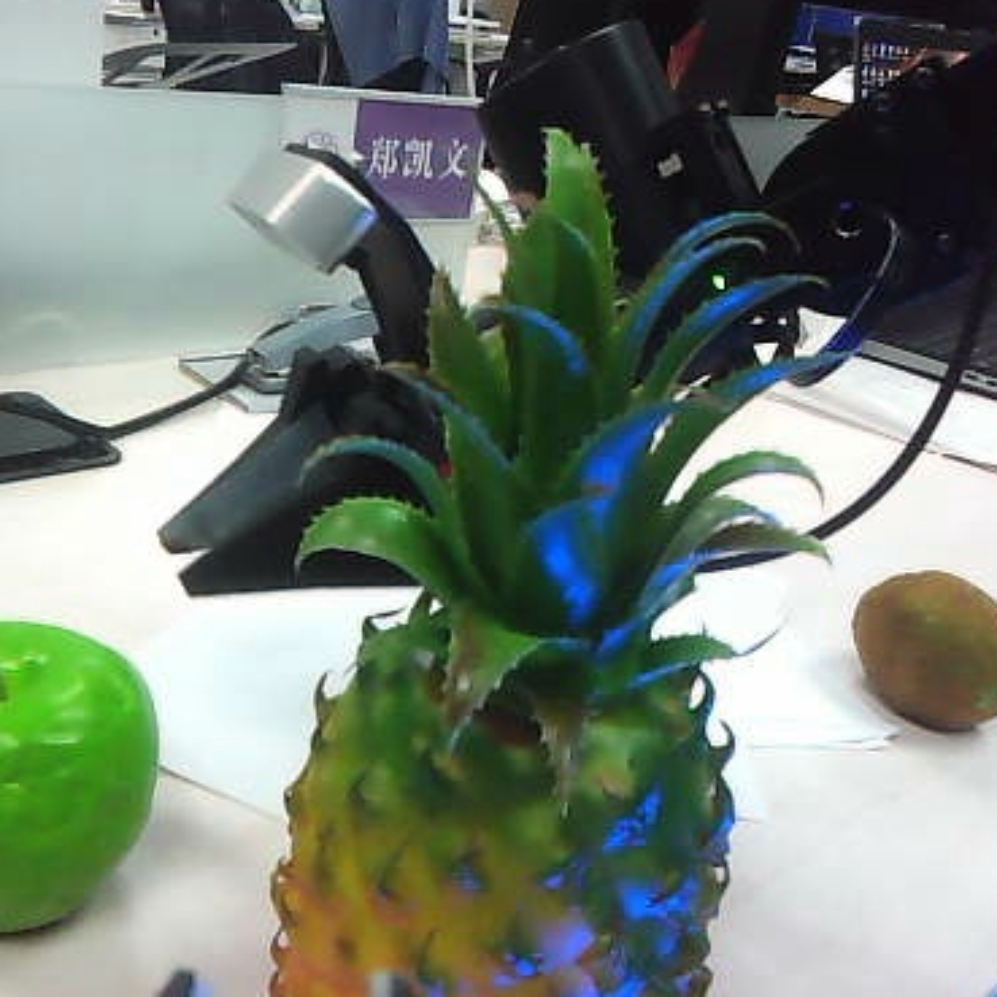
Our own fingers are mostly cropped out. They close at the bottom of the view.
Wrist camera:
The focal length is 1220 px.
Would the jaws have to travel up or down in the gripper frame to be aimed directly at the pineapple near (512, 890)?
Go down.
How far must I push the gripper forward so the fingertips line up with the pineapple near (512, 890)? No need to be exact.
11 cm in the pointing direction.
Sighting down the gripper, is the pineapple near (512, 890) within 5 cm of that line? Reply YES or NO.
NO
